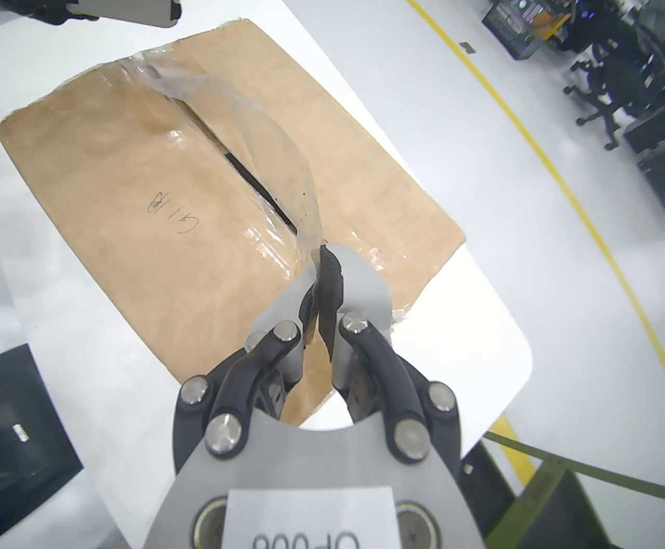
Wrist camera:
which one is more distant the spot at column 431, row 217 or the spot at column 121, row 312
The spot at column 431, row 217
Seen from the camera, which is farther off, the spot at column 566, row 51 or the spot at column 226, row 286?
The spot at column 566, row 51
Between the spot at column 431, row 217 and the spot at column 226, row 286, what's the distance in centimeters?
Roughly 18.1 centimetres
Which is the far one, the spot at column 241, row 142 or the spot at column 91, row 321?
The spot at column 91, row 321
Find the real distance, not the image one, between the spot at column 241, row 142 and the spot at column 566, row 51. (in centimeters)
Roughly 388.9 centimetres
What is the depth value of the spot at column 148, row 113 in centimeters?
Roughly 19.1 centimetres
